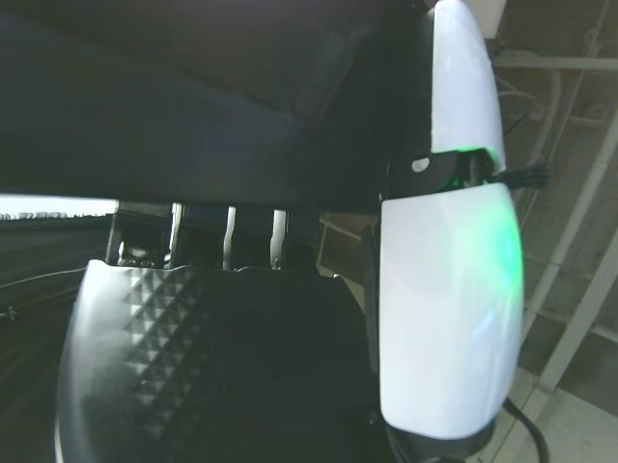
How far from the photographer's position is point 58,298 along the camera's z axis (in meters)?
0.577

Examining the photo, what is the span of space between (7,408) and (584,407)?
3.117m

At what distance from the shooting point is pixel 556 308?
2.095 metres

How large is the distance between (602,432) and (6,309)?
10.334 ft

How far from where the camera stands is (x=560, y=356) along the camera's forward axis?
6.909 feet

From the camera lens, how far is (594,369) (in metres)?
2.122

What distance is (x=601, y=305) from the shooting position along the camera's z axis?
1.876 metres

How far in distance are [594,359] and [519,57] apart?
1983 millimetres

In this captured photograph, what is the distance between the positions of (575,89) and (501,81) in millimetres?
384

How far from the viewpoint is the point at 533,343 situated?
2.202m

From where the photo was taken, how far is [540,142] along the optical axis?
188.8 centimetres

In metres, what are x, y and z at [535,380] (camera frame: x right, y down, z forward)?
(1.543, 0.900, 2.249)

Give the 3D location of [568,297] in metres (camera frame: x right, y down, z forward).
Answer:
(1.618, 0.280, 2.047)

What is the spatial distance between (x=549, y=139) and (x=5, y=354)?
2452 mm

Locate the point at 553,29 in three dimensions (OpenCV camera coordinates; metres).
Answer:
(1.206, -1.157, 1.587)

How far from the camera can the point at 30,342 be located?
52.3 centimetres

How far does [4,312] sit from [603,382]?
9.955 feet

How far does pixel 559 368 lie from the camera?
6.988 feet
